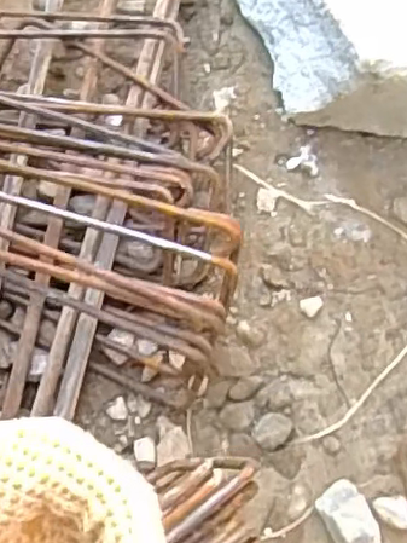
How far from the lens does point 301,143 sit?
1.549ft

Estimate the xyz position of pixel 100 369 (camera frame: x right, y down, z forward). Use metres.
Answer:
(-0.058, 0.054, 0.422)

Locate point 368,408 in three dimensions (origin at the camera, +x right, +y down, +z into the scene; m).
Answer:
(0.091, 0.075, 0.434)

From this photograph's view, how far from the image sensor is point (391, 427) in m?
0.433

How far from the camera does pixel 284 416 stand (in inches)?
16.90

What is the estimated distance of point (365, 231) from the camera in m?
0.454

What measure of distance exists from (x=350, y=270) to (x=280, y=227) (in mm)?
47

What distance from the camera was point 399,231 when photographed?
0.458 metres

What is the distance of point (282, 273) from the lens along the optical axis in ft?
1.459

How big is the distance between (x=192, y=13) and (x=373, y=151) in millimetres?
151

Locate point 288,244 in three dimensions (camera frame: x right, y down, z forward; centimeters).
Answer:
(4.9, -1.7, 45.1)

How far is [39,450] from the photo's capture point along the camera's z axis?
24.3 centimetres

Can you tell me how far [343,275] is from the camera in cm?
44.7

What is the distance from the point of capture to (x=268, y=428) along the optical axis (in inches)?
16.83
